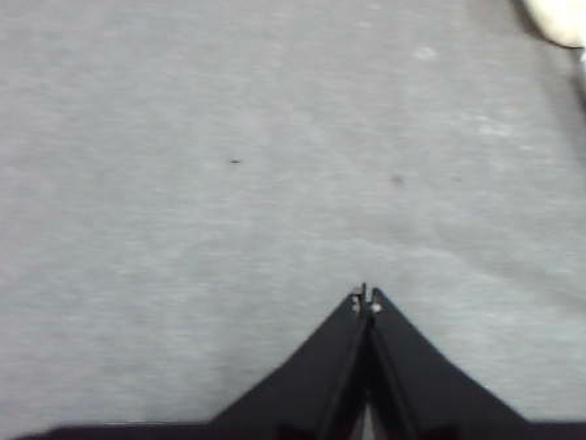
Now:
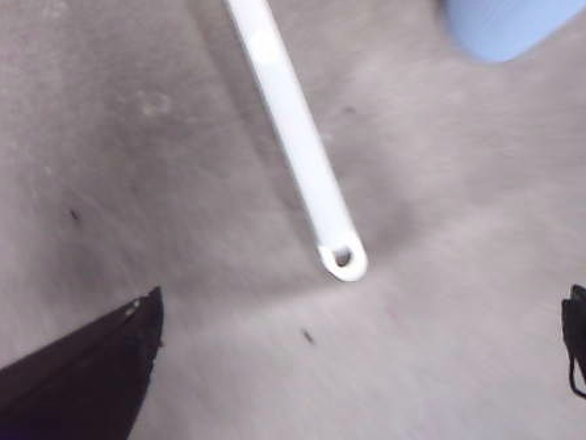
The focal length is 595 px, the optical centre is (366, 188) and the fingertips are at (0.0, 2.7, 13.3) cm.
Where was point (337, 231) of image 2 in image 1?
out of view
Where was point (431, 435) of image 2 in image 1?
out of view
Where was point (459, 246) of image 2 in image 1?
out of view
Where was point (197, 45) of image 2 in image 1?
[542, 103]
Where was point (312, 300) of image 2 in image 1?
out of view
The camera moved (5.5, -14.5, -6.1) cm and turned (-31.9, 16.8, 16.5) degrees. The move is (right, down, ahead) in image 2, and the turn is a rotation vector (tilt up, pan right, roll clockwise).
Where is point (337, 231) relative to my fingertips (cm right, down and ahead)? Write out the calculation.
Match in image 1: out of view, so can't triangulate
Depth ≈ 29.3 cm
Right of the camera = (x - centre x) · depth / focal length = (337 - 366) · 29.3 / 595 = -1.4 cm
Down from the camera = (y - centre y) · depth / focal length = (231 - 188) · 29.3 / 595 = 2.1 cm
From the fingertips = (right, down, depth) - fingertips = (-1.4, 2.1, 29.3) - (0.0, 2.7, 13.3) = (-1.4, -0.6, 16.0) cm
Between the fingers? no
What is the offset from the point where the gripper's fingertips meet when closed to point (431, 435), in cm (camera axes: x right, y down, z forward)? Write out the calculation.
Match in image 1: out of view, so can't triangulate
Depth ≈ 28.0 cm
Right of the camera = (x - centre x) · depth / focal length = (431 - 366) · 28.0 / 595 = 3.1 cm
Down from the camera = (y - centre y) · depth / focal length = (435 - 188) · 28.0 / 595 = 11.6 cm
From the fingertips = (right, down, depth) - fingertips = (3.1, 11.6, 28.0) - (0.0, 2.7, 13.3) = (3.1, 8.9, 14.7) cm
Between the fingers? no
